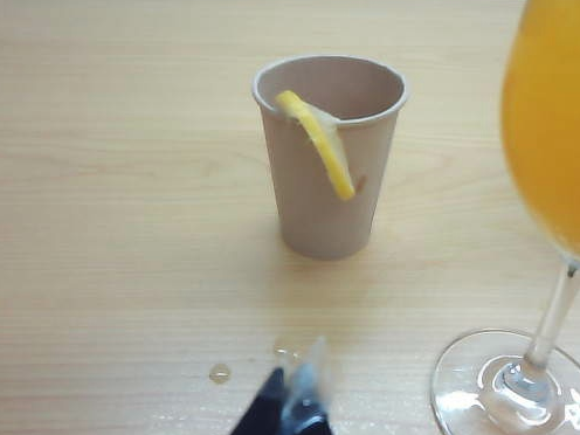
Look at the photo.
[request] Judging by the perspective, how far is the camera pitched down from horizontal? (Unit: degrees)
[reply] 41 degrees
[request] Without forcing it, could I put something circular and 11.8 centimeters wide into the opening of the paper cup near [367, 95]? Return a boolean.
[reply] false
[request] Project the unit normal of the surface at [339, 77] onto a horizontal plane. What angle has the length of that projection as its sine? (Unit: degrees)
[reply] 78 degrees
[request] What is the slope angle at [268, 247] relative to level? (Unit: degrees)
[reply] 0 degrees
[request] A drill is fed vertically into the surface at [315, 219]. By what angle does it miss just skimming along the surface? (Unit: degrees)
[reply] 10 degrees
